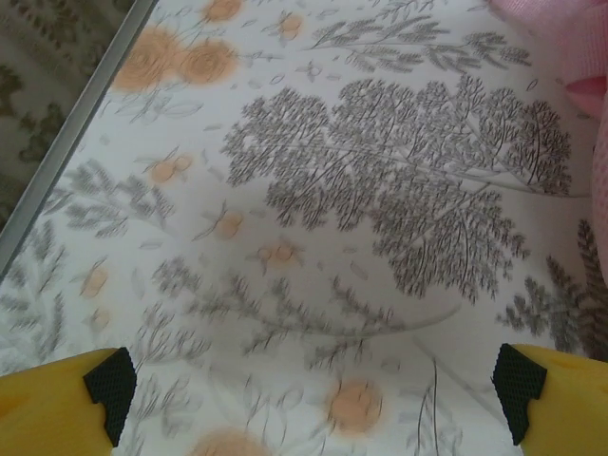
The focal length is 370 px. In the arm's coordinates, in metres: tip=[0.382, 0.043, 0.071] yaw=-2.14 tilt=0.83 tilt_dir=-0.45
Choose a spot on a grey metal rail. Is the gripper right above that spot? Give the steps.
Grey metal rail: pixel (66, 158)
Spot straight below the gripper: (332, 366)
Error right in the image ≈ -0.141 m
Error up in the image ≈ 0.109 m
Image right, in the arm's axes = (cos(yaw), sin(yaw)) = (cos(-2.14), sin(-2.14)) = (-0.539, -0.842)
Image up, in the arm's axes = (-sin(yaw), cos(yaw)) = (0.842, -0.539)
Move = error right × image right + error up × image up = -0.141 × (-0.539, -0.842) + 0.109 × (0.842, -0.539) = (0.168, 0.060) m
Goal = tip + move = (0.382, 0.043) + (0.168, 0.060) = (0.550, 0.103) m
Distance to move = √(0.168² + 0.060²) = 0.178 m
Lined up (within 0.02 m)? 0.178 ≥ 0.02, so no
